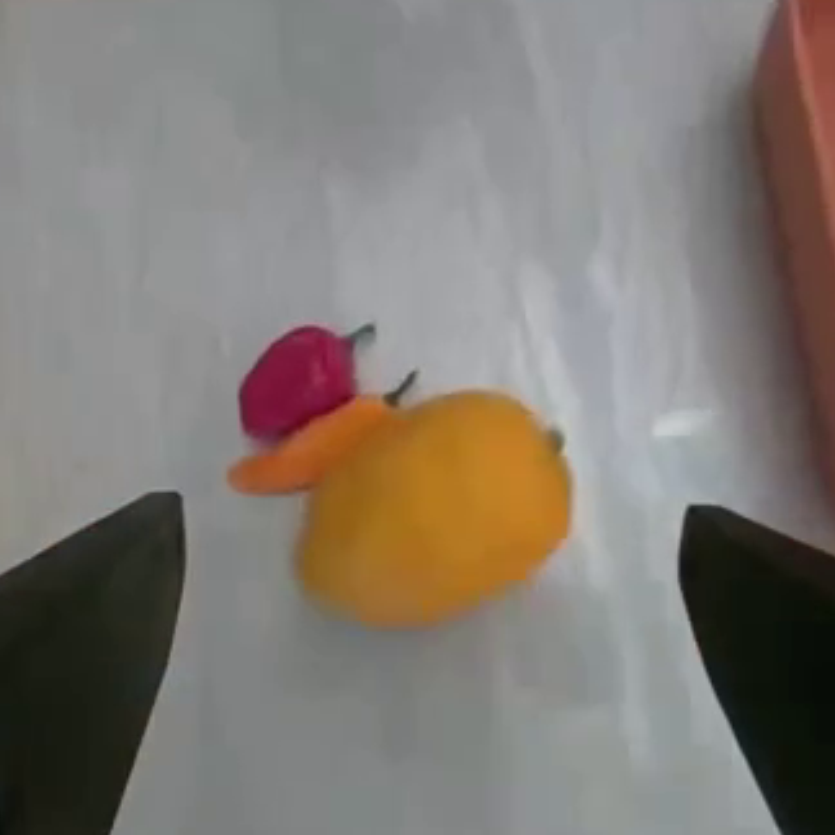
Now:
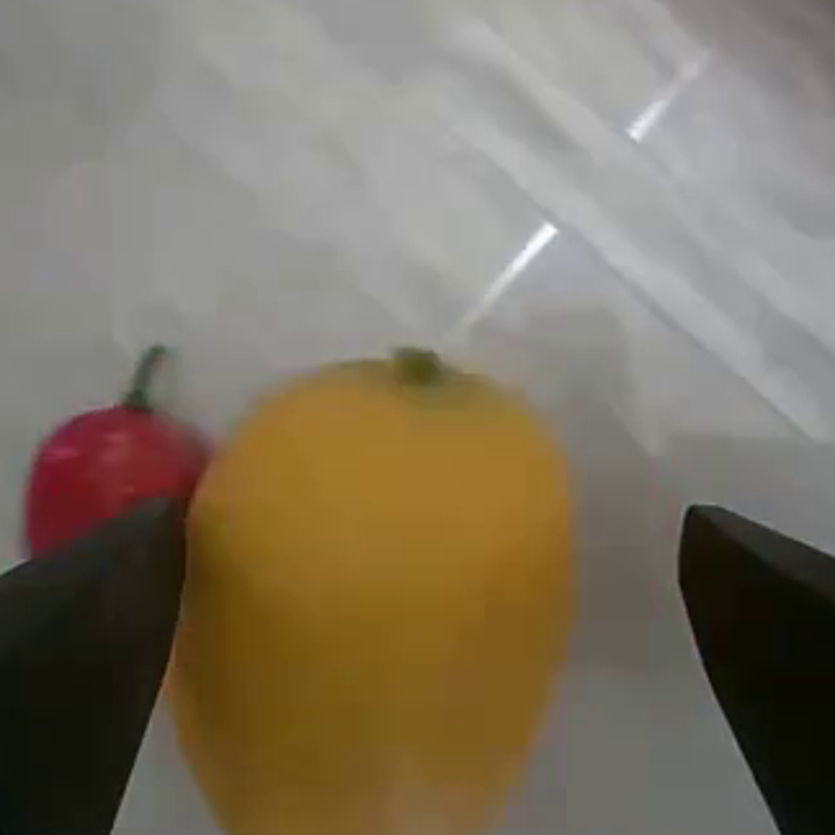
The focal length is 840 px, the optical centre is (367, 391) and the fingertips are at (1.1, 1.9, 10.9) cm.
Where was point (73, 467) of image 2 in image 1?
[303, 351]
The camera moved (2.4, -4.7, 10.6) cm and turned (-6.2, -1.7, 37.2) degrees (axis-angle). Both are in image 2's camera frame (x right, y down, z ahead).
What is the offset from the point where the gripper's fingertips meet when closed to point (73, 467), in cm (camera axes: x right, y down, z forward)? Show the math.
In image 1: (303, 351)
Lens distortion: small
Corrected for the turn = (303, 351) rotated by (6.2, 1.7, -37.2) degrees = (286, 305)
Disparity in x = 286 − 73 = 213 px
Pixels from centre = 286 − 367 = -81 px
Depth = (focal length × move right − pixels from centre × move ahead) ÷ disparity = (840 × 2.4 − (-81) × 10.6) ÷ 213 = (2016 − (-858.6)) ÷ 213 = 2874.6 ÷ 213 = 13.5 cm
Right of the camera = (x − centre x) × depth ÷ focal length = (73 − 367) × 13.5 ÷ 840 = -4.7 cm
Down from the camera = (y − centre y) × depth ÷ focal length = (467 − 391) × 13.5 ÷ 840 = 1.2 cm
Offset = (right, down, depth) − fingertips = (-4.7, 1.2, 13.5) − (1.1, 1.9, 10.9) = (-5.8, -0.7, 2.6) cm
Would closing now pinch that exact spot? no
